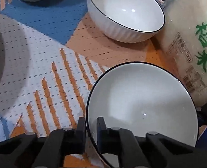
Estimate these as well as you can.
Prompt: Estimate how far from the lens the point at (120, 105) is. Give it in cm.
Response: 18.7 cm

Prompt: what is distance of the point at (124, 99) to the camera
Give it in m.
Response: 0.188 m

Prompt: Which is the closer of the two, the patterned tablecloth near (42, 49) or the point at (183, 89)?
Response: the point at (183, 89)

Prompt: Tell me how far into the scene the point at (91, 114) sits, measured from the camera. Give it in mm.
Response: 159 mm

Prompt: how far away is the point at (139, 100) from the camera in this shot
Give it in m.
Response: 0.191 m

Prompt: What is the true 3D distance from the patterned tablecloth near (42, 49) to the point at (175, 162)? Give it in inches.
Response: 8.0 in

